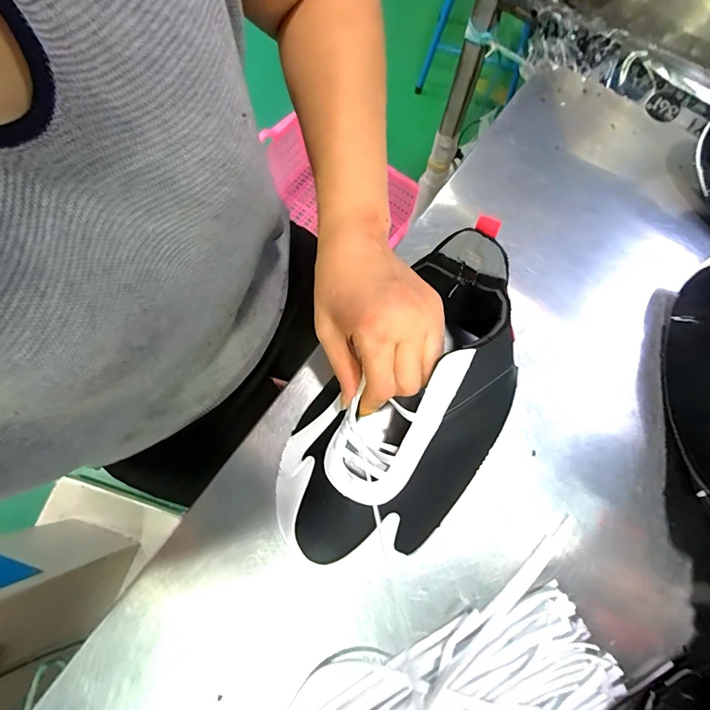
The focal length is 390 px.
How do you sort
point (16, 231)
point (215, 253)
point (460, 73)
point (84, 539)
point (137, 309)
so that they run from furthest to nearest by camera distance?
point (84, 539) → point (460, 73) → point (215, 253) → point (137, 309) → point (16, 231)

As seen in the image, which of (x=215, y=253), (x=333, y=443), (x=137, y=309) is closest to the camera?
(x=137, y=309)

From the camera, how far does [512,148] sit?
0.405 meters

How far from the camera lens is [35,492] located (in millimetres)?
973

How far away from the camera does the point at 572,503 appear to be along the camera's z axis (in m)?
0.312

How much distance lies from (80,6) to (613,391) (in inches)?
16.64

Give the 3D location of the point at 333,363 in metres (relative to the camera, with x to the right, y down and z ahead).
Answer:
(-0.015, 0.006, 0.271)

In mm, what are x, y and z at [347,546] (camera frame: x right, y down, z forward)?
(-5, 129, 260)

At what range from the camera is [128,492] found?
1.022m

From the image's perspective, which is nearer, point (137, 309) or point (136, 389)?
point (137, 309)

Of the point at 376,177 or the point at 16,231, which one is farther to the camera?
the point at 376,177

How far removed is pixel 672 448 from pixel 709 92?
0.399 metres

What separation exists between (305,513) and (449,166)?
76.9 centimetres

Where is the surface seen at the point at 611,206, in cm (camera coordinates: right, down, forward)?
(26.1, -15.1, 39.3)

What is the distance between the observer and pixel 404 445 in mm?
257

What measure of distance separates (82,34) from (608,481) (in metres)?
0.419

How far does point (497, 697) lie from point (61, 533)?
3.472ft

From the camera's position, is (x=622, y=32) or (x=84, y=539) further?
(x=84, y=539)

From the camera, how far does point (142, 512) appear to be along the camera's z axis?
1.011m

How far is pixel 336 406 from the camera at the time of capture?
0.305 m

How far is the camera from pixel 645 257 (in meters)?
0.378

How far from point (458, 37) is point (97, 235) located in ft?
5.881

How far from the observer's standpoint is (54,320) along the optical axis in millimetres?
149
